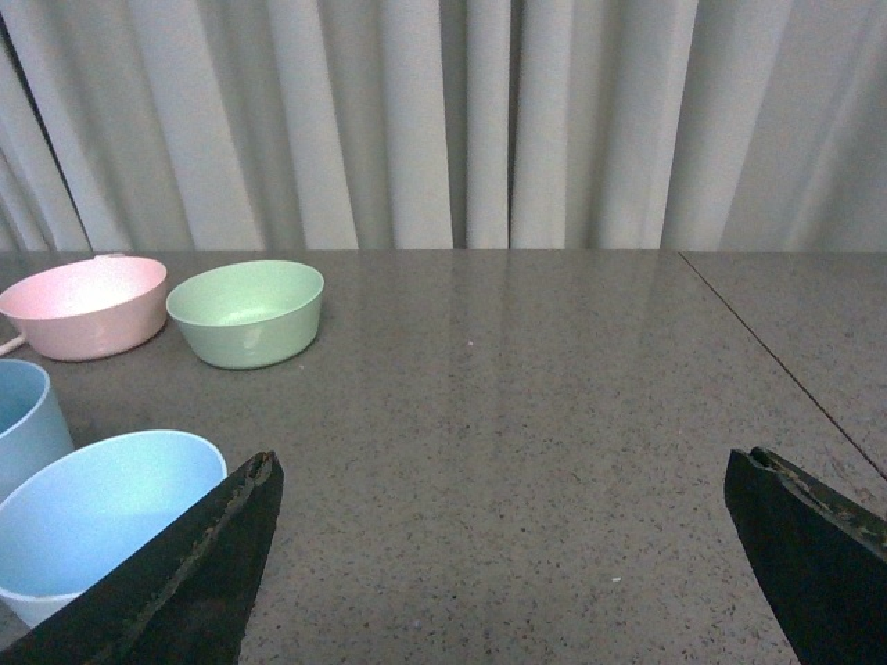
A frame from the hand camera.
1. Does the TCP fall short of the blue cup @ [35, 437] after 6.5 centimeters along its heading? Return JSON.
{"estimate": true}
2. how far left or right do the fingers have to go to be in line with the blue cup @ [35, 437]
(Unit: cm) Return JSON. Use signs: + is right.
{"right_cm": -18.5}
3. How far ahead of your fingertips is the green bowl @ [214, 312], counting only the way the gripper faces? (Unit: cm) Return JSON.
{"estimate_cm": 33.7}
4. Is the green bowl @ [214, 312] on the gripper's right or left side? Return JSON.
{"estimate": "left"}
